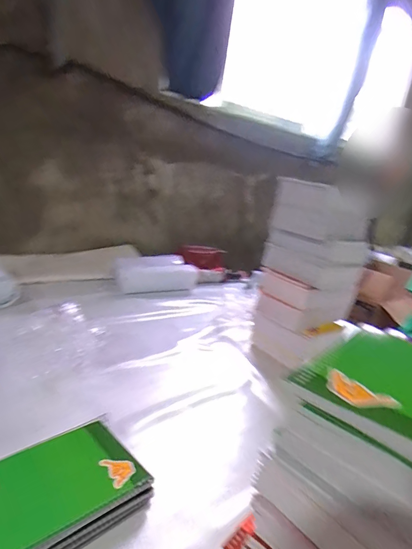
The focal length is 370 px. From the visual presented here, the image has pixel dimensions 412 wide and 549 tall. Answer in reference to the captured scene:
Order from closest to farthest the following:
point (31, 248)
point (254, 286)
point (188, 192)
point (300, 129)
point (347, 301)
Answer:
point (347, 301), point (254, 286), point (31, 248), point (188, 192), point (300, 129)

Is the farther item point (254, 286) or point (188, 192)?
point (188, 192)

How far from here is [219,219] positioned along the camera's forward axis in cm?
203.0

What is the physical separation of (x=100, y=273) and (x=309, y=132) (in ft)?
5.398

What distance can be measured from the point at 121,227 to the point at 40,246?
0.354 m

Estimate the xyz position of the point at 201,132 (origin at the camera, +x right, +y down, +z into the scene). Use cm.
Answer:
(-1.9, -61.2, 160.2)

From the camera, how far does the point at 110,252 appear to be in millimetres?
1560

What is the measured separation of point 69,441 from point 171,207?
138.1 cm

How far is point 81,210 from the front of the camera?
149.4 centimetres

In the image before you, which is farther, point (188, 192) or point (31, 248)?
point (188, 192)

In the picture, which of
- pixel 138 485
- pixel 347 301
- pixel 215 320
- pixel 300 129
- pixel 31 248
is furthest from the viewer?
pixel 300 129

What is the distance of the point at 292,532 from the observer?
32.4 cm

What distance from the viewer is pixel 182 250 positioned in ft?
5.185

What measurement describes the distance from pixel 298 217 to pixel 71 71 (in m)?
1.016

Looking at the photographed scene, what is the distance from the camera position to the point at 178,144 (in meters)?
1.583

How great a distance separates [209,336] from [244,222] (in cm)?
117.7

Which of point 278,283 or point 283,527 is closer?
point 283,527

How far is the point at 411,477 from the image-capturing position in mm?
256

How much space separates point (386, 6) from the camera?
2.212 meters

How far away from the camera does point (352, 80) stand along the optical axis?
6.757 ft

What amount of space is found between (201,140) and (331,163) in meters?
0.792

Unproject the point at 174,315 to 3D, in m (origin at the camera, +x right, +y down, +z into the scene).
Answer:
(-0.098, 0.126, 1.156)

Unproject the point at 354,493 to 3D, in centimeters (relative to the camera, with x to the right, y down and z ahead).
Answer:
(11.2, 16.7, 28.3)
